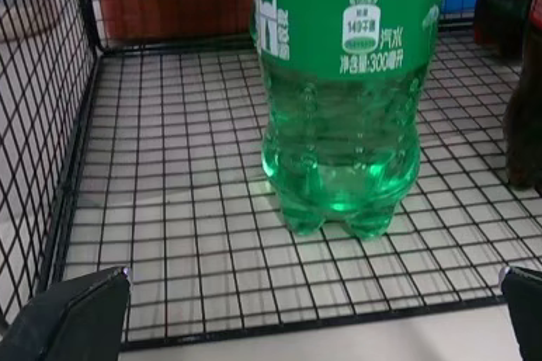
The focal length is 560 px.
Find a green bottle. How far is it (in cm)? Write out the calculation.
Position in the image: (350, 76)
Edge pixels: (264, 79), (423, 79)
Span in the image = 423 - 264 = 159 px
True span ≈ 5.2 cm
Depth = focal length · true span / span in the image = 560 · 5.2 / 159 = 18.3 cm
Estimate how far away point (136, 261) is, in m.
0.222
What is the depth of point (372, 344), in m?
0.190
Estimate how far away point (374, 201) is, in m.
0.203
